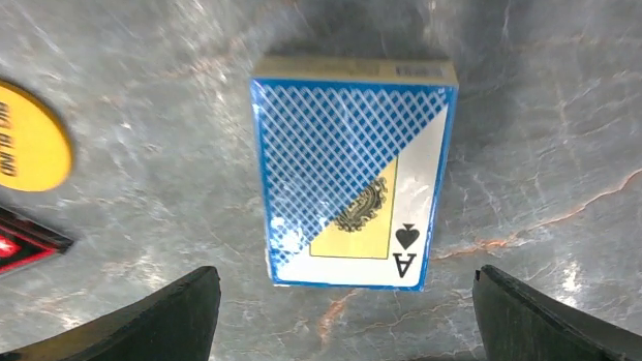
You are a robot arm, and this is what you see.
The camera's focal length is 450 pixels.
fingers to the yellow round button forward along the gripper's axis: 53 mm
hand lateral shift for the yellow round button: Left 132 mm
